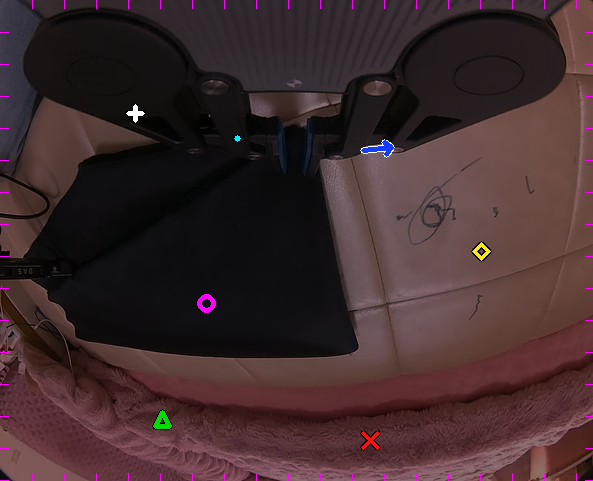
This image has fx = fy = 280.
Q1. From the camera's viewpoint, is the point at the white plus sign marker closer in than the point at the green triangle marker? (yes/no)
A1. Yes.

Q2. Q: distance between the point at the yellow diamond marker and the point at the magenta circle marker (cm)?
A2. 23.7

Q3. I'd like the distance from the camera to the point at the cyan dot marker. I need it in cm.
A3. 8.7

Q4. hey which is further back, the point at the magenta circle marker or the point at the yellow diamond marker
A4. point at the magenta circle marker

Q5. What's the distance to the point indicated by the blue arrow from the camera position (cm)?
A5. 8.9

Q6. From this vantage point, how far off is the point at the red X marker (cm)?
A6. 32.3

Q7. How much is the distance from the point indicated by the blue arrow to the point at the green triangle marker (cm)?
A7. 64.0

